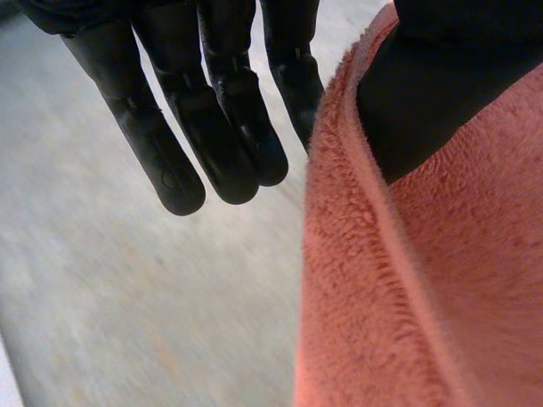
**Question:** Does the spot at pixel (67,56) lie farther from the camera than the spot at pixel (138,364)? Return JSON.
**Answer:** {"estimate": true}

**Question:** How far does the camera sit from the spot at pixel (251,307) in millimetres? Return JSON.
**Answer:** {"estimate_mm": 588}

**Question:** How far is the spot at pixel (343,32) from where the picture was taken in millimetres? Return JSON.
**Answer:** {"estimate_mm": 851}

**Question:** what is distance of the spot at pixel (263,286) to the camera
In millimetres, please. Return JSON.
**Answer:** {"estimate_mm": 602}

